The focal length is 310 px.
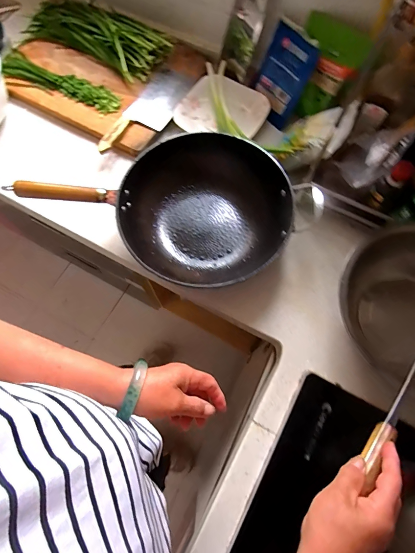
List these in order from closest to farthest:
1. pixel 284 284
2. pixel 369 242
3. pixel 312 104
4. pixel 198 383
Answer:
1. pixel 198 383
2. pixel 369 242
3. pixel 284 284
4. pixel 312 104

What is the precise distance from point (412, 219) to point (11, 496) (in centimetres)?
67.2

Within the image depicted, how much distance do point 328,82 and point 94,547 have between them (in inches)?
31.86

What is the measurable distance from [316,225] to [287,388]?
1.129 ft

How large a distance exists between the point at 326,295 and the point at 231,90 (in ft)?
1.79

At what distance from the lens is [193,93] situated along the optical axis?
76.1cm

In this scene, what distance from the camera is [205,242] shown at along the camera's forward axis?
2.153ft

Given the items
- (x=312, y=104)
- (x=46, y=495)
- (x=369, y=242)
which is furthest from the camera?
(x=312, y=104)

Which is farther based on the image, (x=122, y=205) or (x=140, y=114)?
(x=140, y=114)

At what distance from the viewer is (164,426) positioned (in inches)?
49.46

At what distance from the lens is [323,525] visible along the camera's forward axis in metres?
0.28

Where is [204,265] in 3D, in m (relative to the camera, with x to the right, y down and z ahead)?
(-0.006, -0.021, 0.635)

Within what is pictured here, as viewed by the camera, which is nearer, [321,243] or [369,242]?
[369,242]

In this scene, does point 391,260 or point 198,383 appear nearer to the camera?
point 198,383

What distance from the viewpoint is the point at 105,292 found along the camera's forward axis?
1398mm

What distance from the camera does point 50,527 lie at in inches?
7.24

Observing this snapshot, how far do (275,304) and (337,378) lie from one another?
0.17 metres

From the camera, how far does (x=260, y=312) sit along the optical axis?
2.036ft

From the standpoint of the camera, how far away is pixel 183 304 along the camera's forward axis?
1.34 metres

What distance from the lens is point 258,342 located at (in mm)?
1238

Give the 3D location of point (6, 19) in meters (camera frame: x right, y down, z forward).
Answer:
(-0.549, -0.702, 0.860)

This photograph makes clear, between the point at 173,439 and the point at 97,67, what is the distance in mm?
1272

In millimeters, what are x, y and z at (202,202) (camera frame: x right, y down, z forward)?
(-10, -161, 687)
